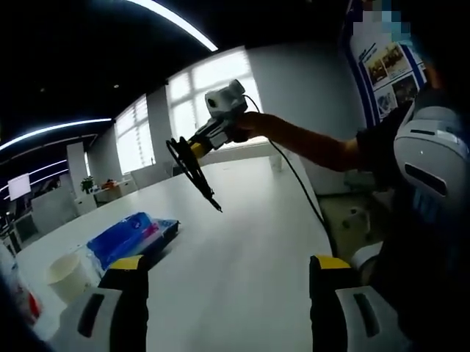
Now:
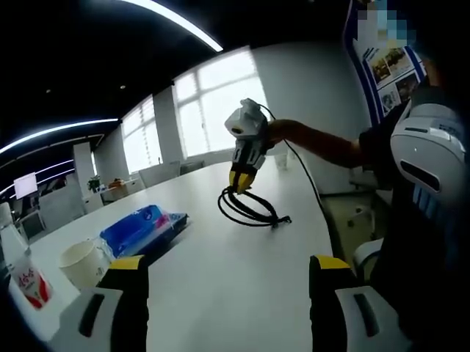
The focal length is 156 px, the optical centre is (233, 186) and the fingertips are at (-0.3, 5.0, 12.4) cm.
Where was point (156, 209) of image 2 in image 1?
[144, 217]
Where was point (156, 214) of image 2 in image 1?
[145, 222]
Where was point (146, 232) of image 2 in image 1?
[135, 242]
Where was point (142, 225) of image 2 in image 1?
[130, 234]
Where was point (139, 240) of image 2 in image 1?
[129, 250]
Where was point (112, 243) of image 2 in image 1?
[100, 255]
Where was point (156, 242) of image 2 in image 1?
[146, 252]
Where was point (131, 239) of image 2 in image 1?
[119, 249]
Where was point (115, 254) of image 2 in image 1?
[104, 266]
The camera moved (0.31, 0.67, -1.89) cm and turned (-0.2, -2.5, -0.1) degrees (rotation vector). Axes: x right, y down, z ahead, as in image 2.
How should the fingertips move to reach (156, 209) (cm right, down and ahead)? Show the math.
Match in image 1: (144, 217)
Lens distortion: too large to triangulate
Depth by eye ≈ 27.9 cm
Right of the camera ≈ -15.3 cm
Down from the camera ≈ 4.5 cm
From the fingertips = (right, down, depth) − fingertips = (-15.3, 4.5, 27.9) − (-0.3, 5.0, 12.4) = (-15.0, -0.5, 15.5) cm
Between the fingers? no
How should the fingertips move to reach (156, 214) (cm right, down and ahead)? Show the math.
Match in image 1: (145, 222)
Lens distortion: too large to triangulate
Depth by eye ≈ 27.4 cm
Right of the camera ≈ -14.9 cm
Down from the camera ≈ 5.5 cm
From the fingertips = (right, down, depth) − fingertips = (-14.9, 5.5, 27.4) − (-0.3, 5.0, 12.4) = (-14.6, 0.5, 15.0) cm
Between the fingers? no
